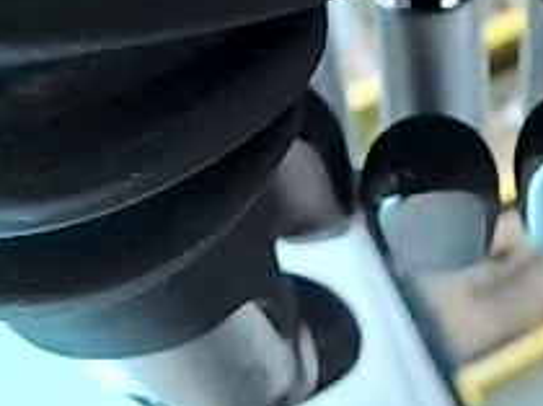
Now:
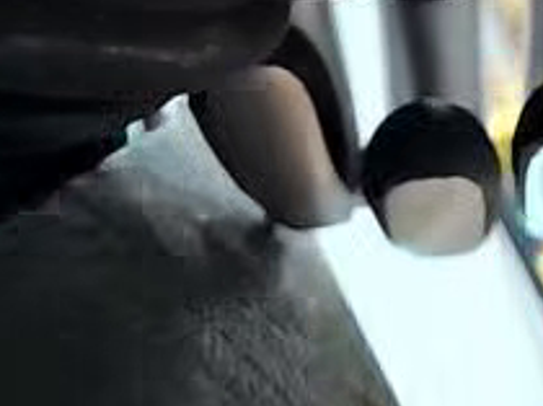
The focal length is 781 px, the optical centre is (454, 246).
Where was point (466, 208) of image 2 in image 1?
moved
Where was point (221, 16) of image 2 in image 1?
on the gripper
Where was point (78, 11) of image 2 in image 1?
on the gripper
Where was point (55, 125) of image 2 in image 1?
on the gripper
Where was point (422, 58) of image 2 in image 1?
on the gripper
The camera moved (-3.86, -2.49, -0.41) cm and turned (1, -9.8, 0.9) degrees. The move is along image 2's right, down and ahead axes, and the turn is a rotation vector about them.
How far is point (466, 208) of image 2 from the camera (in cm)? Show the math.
Same point in image 1: it moved, so can't triangulate
Depth by eye ≈ 13.4 cm
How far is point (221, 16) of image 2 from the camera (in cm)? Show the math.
Same point in image 1: it moves with the camera, so can't triangulate
Depth by eye ≈ 6.6 cm
